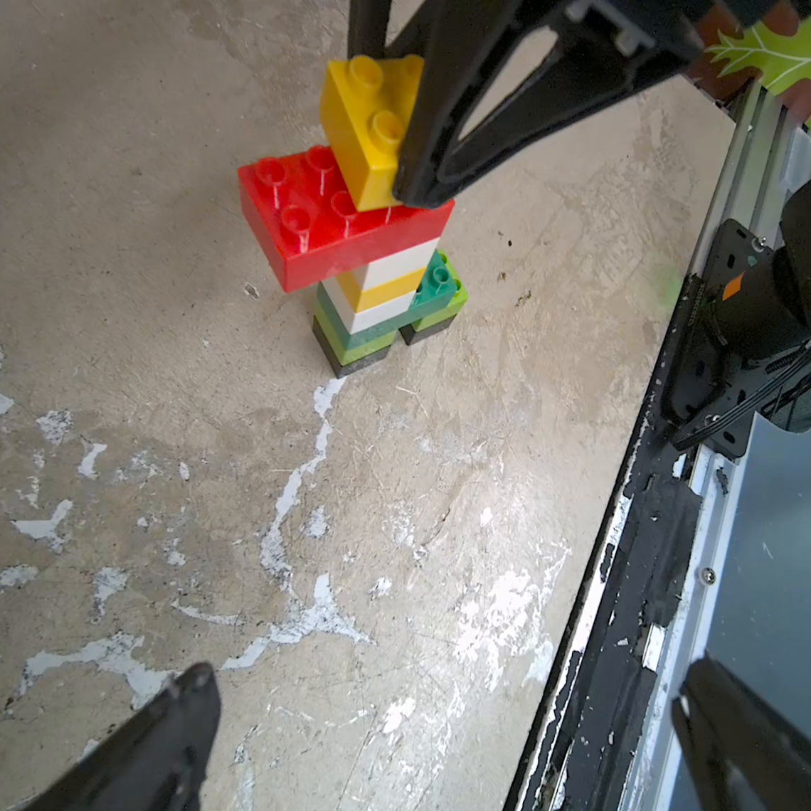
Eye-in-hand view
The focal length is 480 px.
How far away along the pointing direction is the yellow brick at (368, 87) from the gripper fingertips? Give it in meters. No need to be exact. 0.09 m along the approach axis.
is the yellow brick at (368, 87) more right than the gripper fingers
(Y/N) N
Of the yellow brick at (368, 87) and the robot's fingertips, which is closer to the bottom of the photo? The robot's fingertips are closer to the bottom edge than the yellow brick at (368, 87).
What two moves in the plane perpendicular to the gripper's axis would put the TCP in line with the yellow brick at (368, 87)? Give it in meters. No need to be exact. Go 0.02 m left and 0.10 m up.
